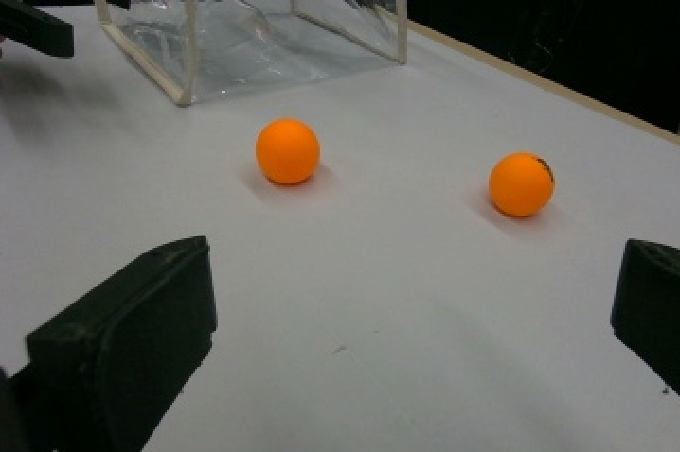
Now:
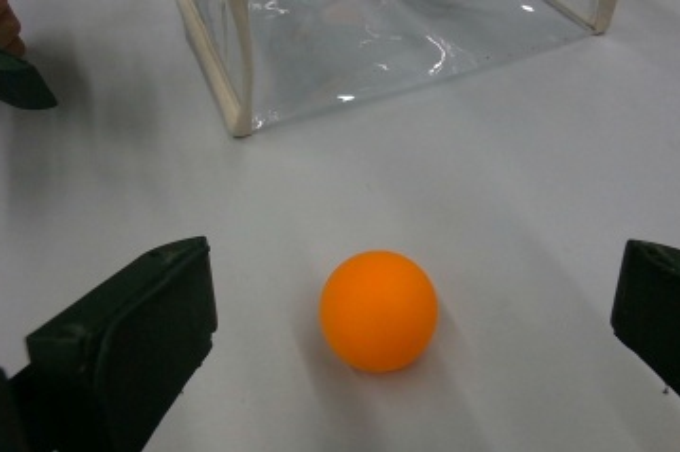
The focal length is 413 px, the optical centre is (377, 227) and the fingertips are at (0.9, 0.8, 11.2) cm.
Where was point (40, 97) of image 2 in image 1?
[64, 47]
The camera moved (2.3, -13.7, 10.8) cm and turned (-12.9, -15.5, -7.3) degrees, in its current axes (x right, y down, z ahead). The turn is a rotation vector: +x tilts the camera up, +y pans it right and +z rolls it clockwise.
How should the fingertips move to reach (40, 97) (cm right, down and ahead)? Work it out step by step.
Same point in image 1: (64, 47)
Lens distortion: small
Without the rotation = (64, 47) rotated by (12.9, 15.5, 7.3) degrees = (214, -72)
Shift in x = 214 − 40 = 174 px
Pixels from centre = 214 − 377 = -163 px
Depth = (focal length × move right − pixels from centre × move ahead) ÷ shift = (413 × 2.3 − (-163) × 10.8) ÷ 174 = (949.9 − (-1760.4)) ÷ 174 = 2710.3 ÷ 174 = 15.6 cm
Right of the camera ≈ -12.9 cm
Down from the camera ≈ -5.0 cm
From the fingertips = (right, down, depth) − fingertips = (-12.9, -5.0, 15.6) − (0.9, 0.8, 11.2) = (-13.8, -5.8, 4.4) cm
Between the fingers? no
